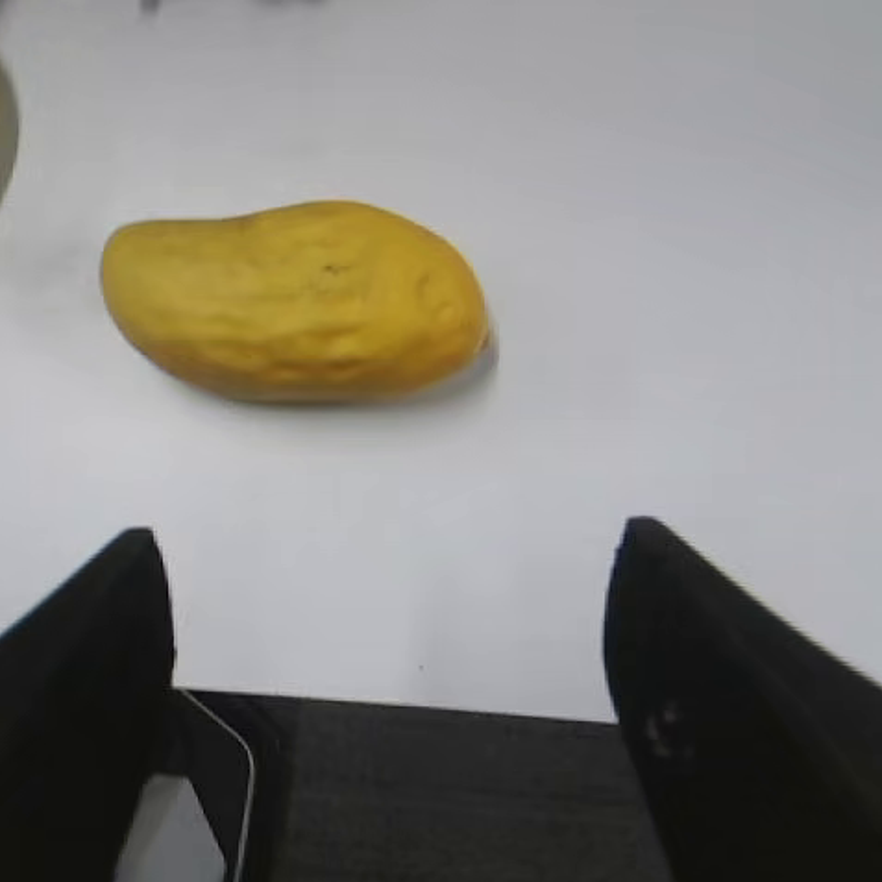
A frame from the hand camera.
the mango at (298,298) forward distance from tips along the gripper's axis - 14.3 cm
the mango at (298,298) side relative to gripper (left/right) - left
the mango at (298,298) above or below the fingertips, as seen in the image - above
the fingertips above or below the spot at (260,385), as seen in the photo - below
